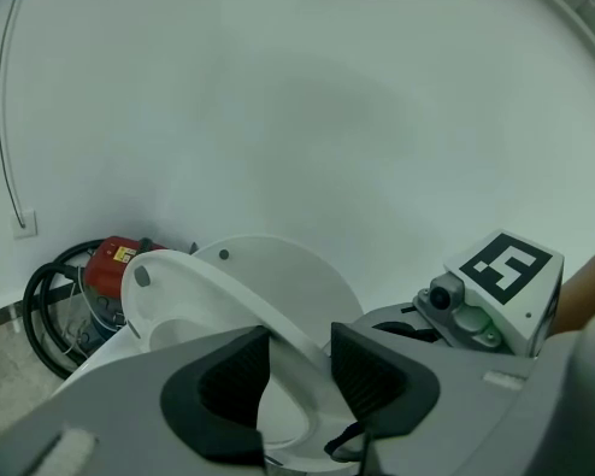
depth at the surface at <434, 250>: 450 mm
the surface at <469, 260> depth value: 113 mm
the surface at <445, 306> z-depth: 106 mm
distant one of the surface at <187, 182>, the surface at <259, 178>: The surface at <187, 182>
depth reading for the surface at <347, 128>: 468 mm
